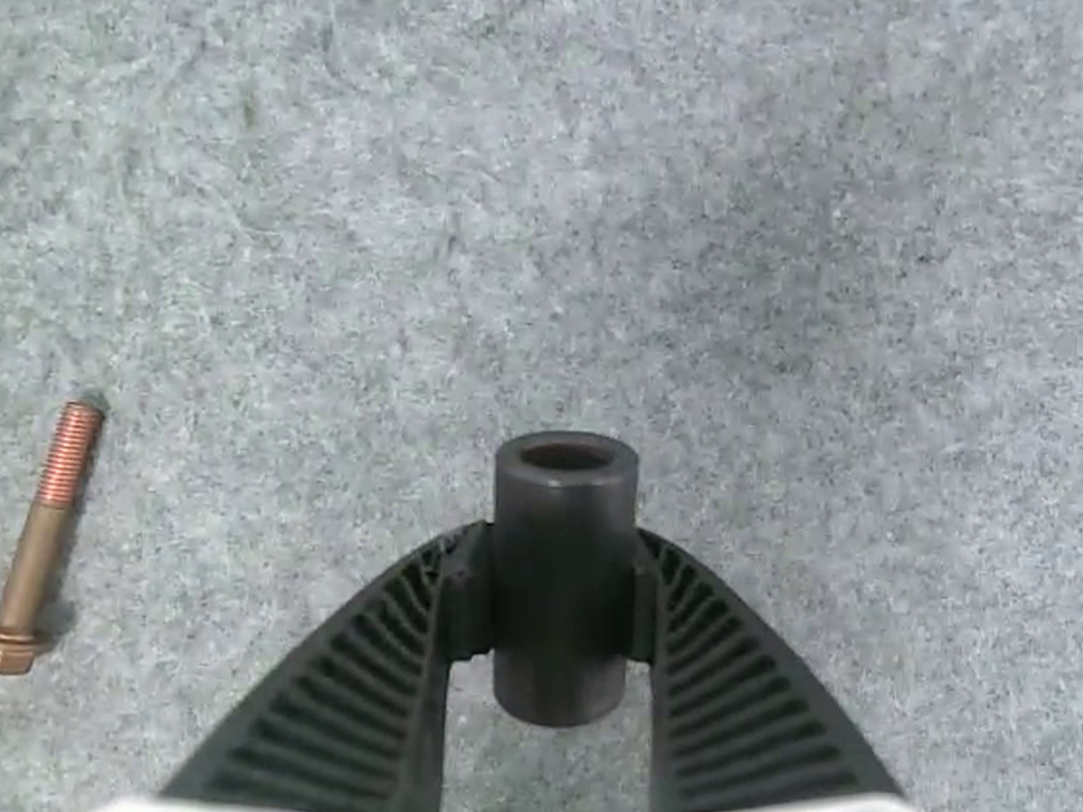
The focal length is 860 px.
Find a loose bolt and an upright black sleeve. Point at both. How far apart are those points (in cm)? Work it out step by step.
Loose bolt: pixel (43, 543), depth ≈ 24.1 cm
Upright black sleeve: pixel (564, 572), depth ≈ 12.1 cm
Difference in the image plane ≈ 15.2 cm
Depth difference = 24.1 − 12.1 = 12.0 cm
Total distance = √(difference in the image plane² + depth difference²) = √(15.2² + 12.0²) = 19.4 cm
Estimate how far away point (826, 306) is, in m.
0.267
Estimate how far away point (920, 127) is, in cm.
27.3
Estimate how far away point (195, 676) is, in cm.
24.8
